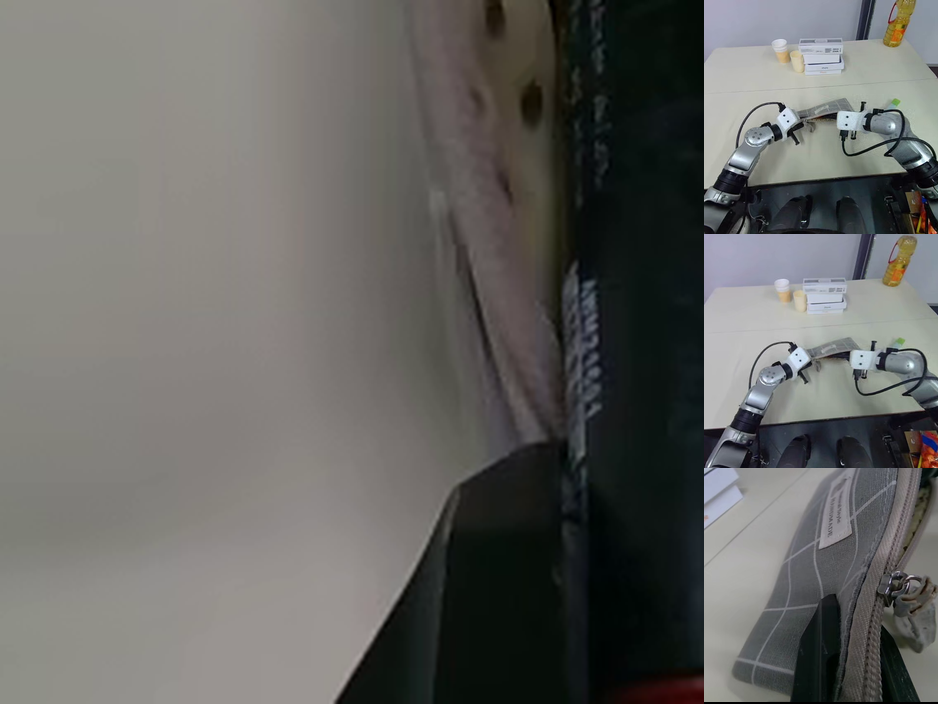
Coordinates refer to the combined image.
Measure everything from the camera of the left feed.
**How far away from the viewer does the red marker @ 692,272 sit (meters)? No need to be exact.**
It's roughly 0.10 meters from the lens.

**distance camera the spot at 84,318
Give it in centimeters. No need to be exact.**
It's roughly 13 centimeters from the lens.

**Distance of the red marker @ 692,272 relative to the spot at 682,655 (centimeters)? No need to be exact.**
Roughly 3 centimeters.

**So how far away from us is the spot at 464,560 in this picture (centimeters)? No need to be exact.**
The camera is 8 centimeters from the spot at 464,560.

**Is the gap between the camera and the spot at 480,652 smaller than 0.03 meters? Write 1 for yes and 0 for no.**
0

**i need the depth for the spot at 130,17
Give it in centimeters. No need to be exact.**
The depth is 14 centimeters.

